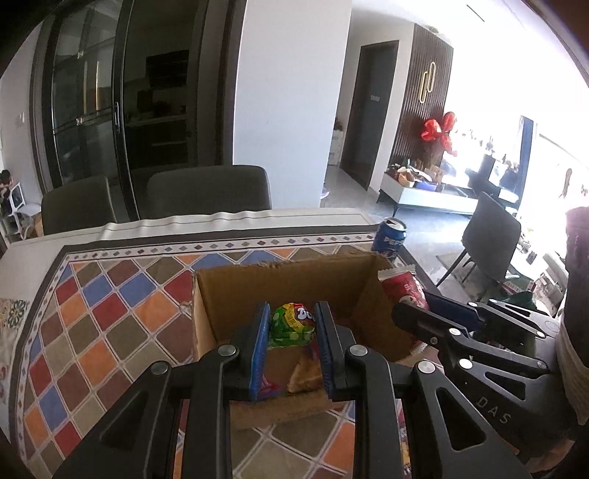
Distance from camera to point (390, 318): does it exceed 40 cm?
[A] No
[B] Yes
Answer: A
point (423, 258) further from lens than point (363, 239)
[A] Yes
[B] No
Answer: A
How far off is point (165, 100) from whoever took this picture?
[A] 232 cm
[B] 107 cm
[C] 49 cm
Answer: A
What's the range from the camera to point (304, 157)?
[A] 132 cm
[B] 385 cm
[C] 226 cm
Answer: A
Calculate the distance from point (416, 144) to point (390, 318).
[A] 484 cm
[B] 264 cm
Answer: B
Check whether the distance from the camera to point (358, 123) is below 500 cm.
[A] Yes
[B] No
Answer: A
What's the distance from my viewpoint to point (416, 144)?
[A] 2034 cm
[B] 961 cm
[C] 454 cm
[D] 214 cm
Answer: D
